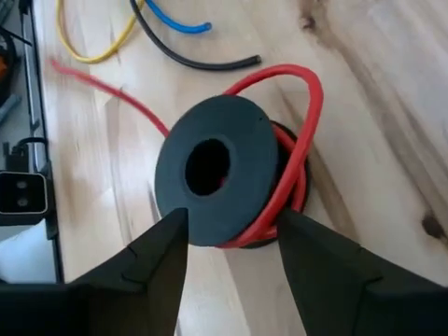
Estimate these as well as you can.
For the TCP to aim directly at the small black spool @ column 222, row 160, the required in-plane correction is 0 cm to the left and 1 cm up.
